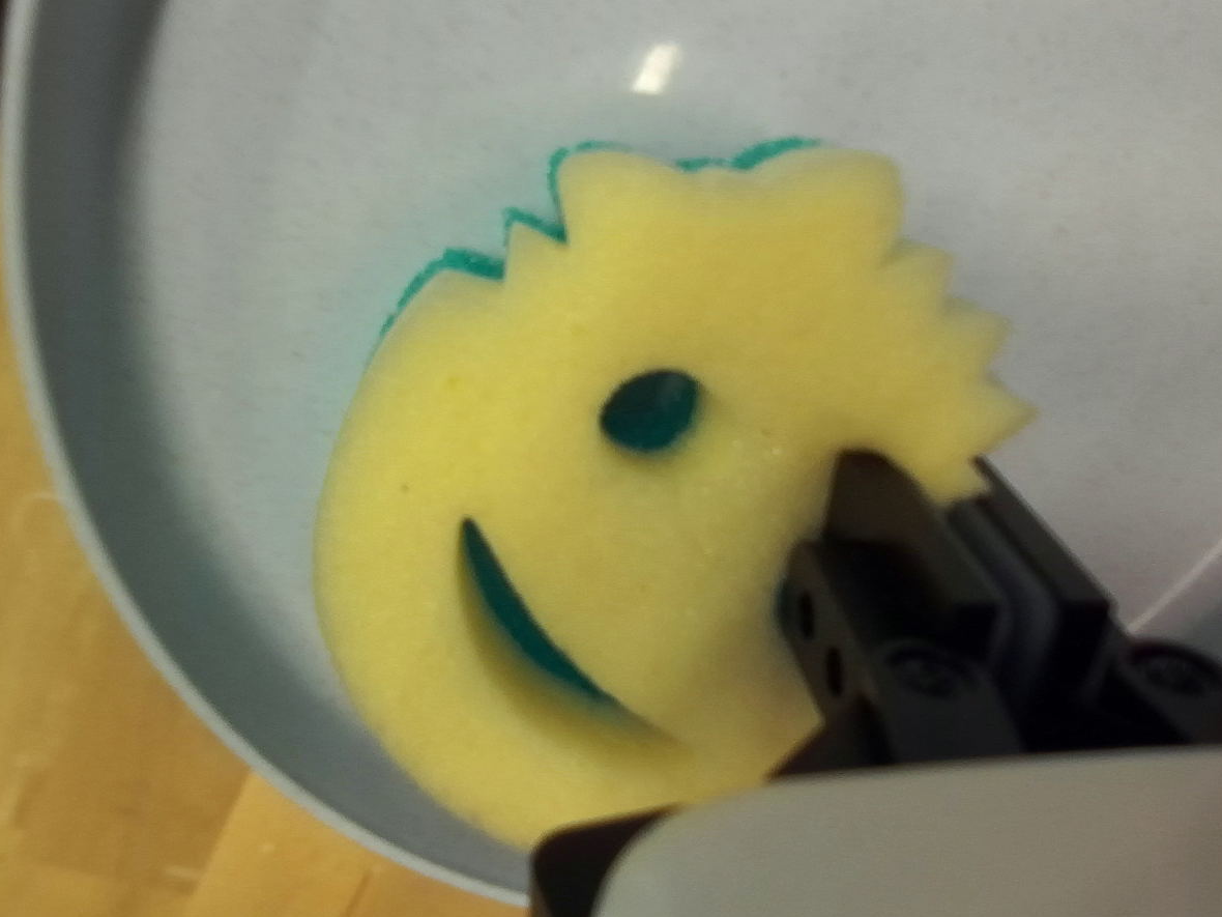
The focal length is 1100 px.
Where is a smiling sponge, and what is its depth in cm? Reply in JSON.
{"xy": [669, 452], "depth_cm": 14.6}
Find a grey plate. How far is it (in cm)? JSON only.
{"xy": [1180, 161], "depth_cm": 18.2}
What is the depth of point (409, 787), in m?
0.200
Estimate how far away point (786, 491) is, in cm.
14.6
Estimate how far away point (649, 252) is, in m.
0.131
